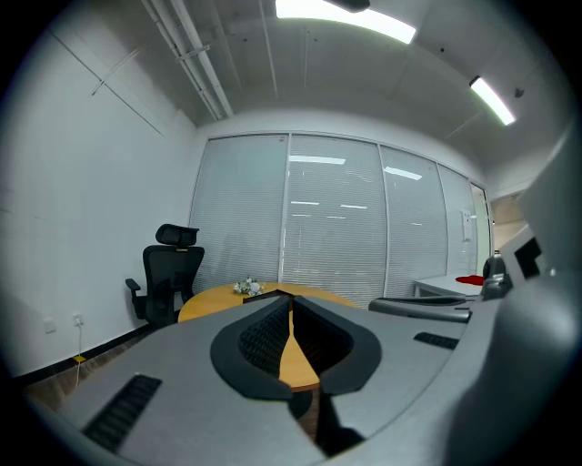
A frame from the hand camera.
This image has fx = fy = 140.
Point to an office chair, then give the depth in m.
=> (168, 274), 0.77 m
